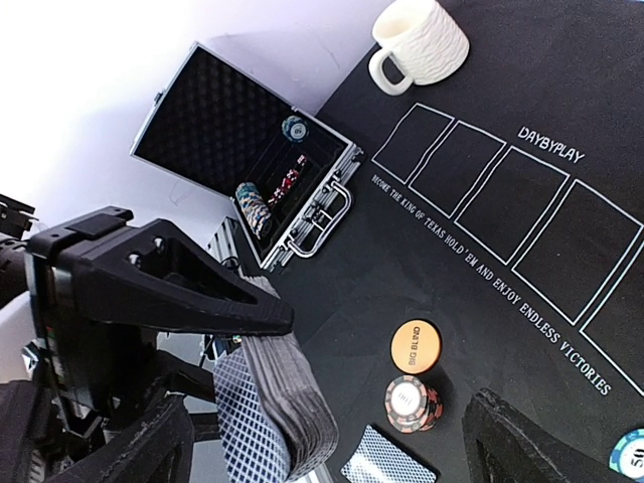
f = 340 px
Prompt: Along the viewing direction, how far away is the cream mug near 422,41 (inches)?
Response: I'd say 13.2 in.

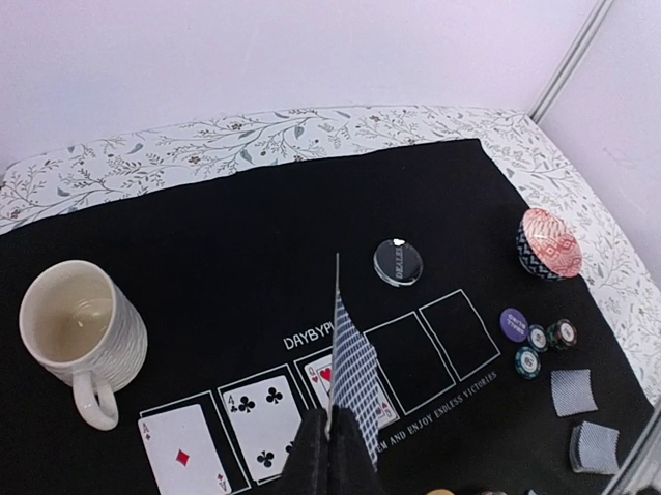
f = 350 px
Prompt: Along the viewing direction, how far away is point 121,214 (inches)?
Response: I'd say 14.4 in.

